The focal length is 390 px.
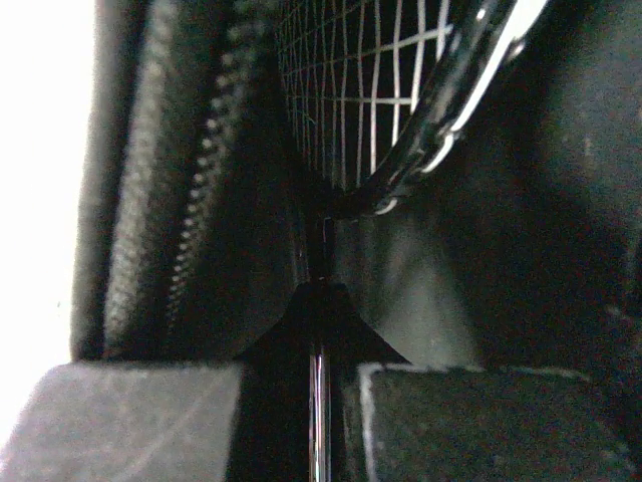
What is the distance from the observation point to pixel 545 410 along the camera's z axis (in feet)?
0.10

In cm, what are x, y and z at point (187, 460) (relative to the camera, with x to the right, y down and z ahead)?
(-1.0, 1.6, 2.9)

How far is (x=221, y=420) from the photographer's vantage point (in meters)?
0.03

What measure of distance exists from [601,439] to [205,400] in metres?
0.03

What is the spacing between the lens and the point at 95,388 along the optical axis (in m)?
0.03

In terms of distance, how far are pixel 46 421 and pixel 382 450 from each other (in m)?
0.03

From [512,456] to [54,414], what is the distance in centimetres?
3.6

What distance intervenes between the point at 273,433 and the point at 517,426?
0.093 ft

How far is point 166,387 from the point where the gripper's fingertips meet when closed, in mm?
117

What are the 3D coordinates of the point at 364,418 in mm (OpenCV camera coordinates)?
(4, 15, 35)

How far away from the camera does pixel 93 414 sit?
31mm

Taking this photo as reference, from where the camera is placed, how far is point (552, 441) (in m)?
0.03

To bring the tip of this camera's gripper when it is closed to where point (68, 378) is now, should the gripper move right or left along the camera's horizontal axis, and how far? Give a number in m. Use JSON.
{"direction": "left", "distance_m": 0.020}

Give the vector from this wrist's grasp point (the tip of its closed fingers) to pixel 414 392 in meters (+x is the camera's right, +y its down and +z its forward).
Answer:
(0.009, -0.007, -0.117)

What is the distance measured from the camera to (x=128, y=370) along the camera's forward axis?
0.110ft

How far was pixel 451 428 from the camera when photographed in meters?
0.03

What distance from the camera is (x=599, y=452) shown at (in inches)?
1.15

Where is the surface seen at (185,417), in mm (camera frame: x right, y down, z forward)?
(-11, 14, 31)

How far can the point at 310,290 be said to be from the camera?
5.32 inches
